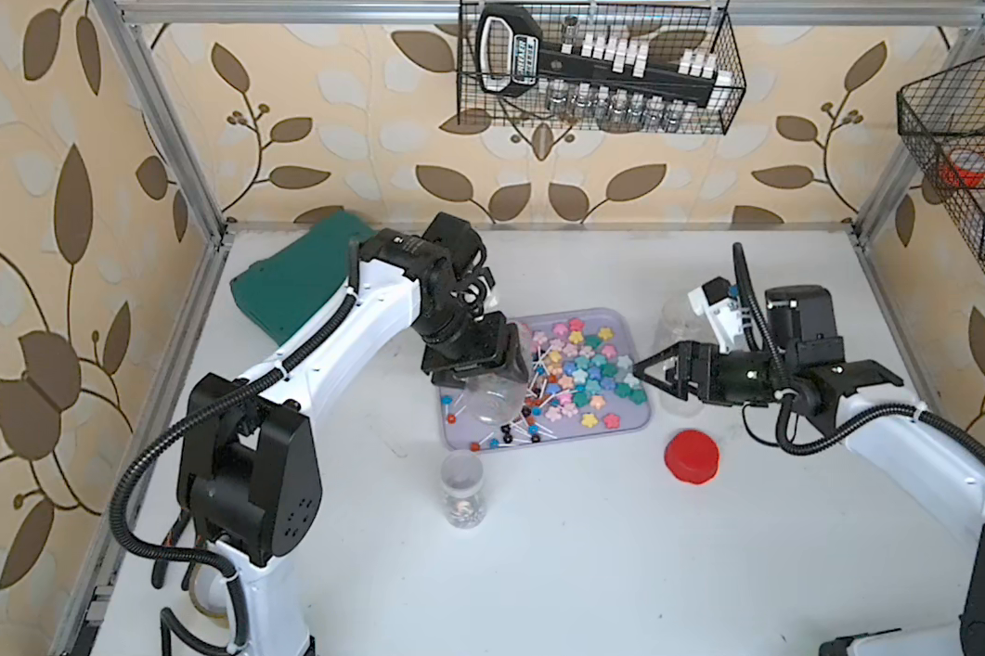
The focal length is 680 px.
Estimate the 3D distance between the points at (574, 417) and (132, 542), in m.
0.625
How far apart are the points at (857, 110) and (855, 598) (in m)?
0.716
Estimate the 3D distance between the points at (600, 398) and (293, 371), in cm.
56.9
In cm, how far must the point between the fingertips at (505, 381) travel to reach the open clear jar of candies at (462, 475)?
12.7
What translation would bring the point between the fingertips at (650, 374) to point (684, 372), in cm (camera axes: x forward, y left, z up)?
-9.4, -1.7, 1.3
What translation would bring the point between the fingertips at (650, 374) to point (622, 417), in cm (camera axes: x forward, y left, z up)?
12.7, 1.2, -7.6
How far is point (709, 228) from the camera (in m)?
1.268
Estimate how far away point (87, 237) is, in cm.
90.6
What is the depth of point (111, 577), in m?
0.868
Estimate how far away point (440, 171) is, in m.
1.178
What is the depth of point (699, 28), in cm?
93.5
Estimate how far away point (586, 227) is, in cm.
125.9
